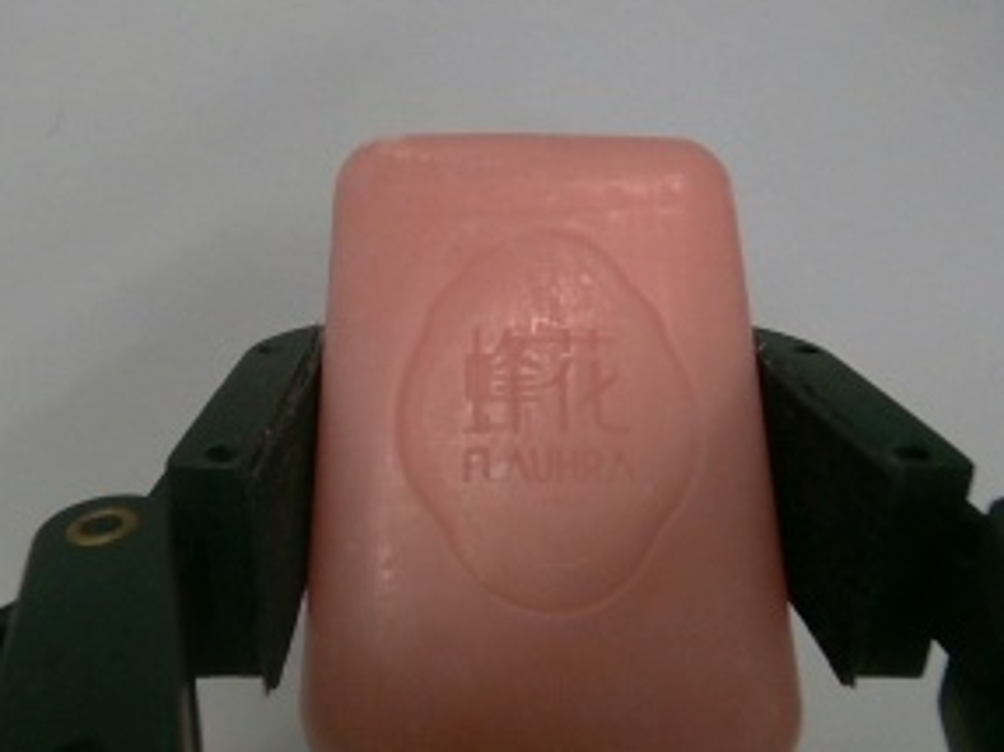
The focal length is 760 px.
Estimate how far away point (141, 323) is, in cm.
16.3
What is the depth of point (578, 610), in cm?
7.1
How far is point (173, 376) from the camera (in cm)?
15.9
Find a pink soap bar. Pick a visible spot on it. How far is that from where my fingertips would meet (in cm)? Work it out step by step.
Where the fingertips would meet: at (512, 390), depth: about 11.4 cm
Pink soap bar: at (547, 599), depth: about 7.1 cm
Ahead = object depth - fingertip depth = 7.1 - 11.4 = -4.3 cm
Right of the fingertips: about 0.0 cm
Down from the fingertips: about 1.7 cm
Distance = sqrt(ahead^2 + right^2 + down^2) = sqrt((-4.3)^2 + 0.0^2 + 1.7^2) = 4.6 cm
